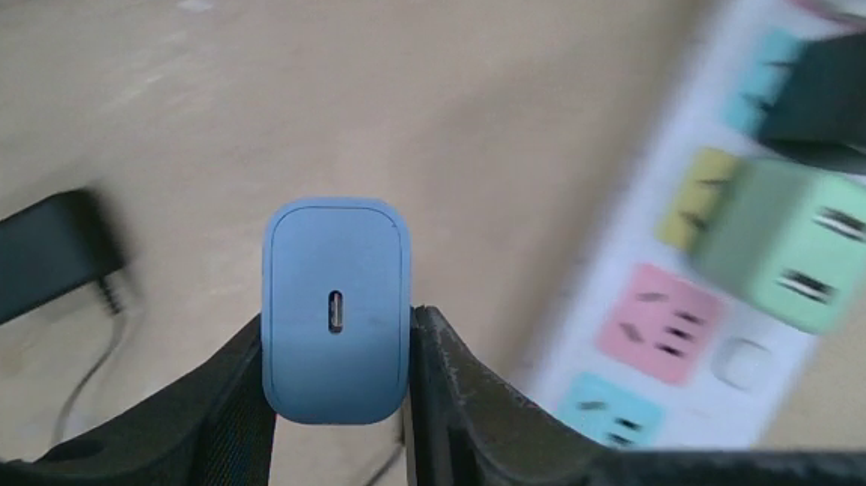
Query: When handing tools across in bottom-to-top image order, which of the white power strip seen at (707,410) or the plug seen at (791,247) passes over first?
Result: the white power strip
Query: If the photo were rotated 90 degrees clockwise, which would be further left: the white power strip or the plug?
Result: the white power strip
